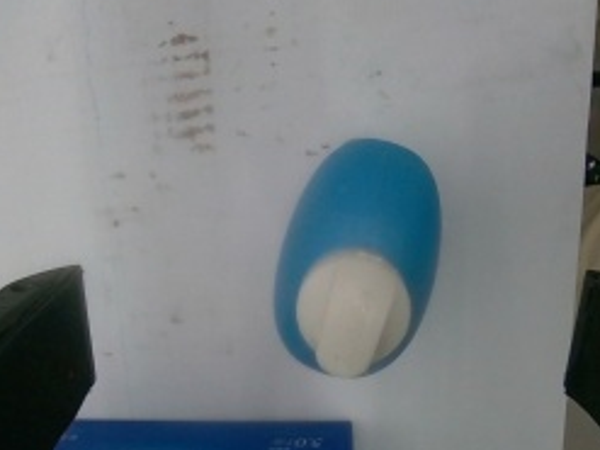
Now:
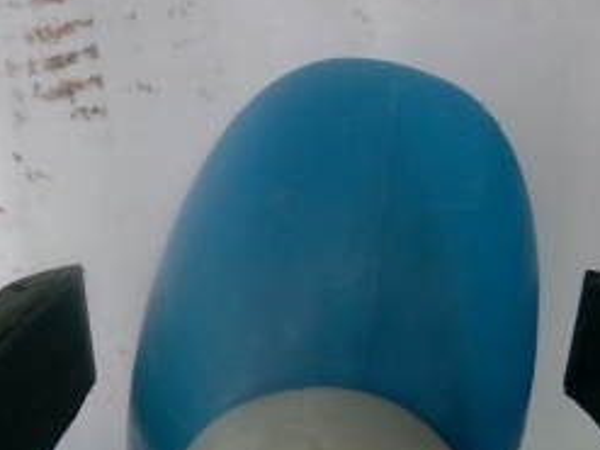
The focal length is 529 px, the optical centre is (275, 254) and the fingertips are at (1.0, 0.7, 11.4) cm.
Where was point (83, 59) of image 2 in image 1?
[203, 114]
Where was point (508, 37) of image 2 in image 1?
[478, 113]
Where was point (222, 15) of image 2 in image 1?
[295, 91]
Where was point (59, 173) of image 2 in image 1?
[179, 187]
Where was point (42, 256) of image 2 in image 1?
[162, 243]
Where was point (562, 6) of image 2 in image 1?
[512, 94]
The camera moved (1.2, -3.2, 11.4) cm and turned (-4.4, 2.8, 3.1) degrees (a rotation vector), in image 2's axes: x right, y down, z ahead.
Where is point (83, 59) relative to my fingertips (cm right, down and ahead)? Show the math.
Same point in image 1: (203, 114)
Lens distortion: small
Without the rotation = (203, 114) rotated by (4.4, -2.8, -3.1) degrees = (166, 73)
Parallax in x = 166 - 83 = 83 px
Pixels from centre = 166 - 275 = -109 px
Depth = (focal length * move right - pixels from centre * move ahead) / parallax = (529 * 1.2 - (-109) * 11.4) / 83 = (634.8 - (-1242.6)) / 83 = 1877.4 / 83 = 22.6 cm
Right of the camera = (x - centre x) * depth / focal length = (83 - 275) * 22.6 / 529 = -8.2 cm
Down from the camera = (y - centre y) * depth / focal length = (59 - 254) * 22.6 / 529 = -8.3 cm
Offset = (right, down, depth) - fingertips = (-8.2, -8.3, 22.6) - (1.0, 0.7, 11.4) = (-9.2, -9.0, 11.2) cm
Between the fingers? no
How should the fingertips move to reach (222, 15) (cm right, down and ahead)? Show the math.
Same point in image 1: (295, 91)
Lens distortion: small
Without the rotation = (295, 91) rotated by (4.4, -2.8, -3.1) degrees = (259, 45)
Parallax in x = 259 - 222 = 37 px
Pixels from centre = 259 - 275 = -16 px
Depth = (focal length * move right - pixels from centre * move ahead) / parallax = (529 * 1.2 - (-16) * 11.4) / 37 = (634.8 - (-182.4)) / 37 = 817.2 / 37 = 22.1 cm
Right of the camera = (x - centre x) * depth / focal length = (222 - 275) * 22.1 / 529 = -2.2 cm
Down from the camera = (y - centre y) * depth / focal length = (15 - 254) * 22.1 / 529 = -10.0 cm
Offset = (right, down, depth) - fingertips = (-2.2, -10.0, 22.1) - (1.0, 0.7, 11.4) = (-3.2, -10.7, 10.7) cm
Between the fingers? no
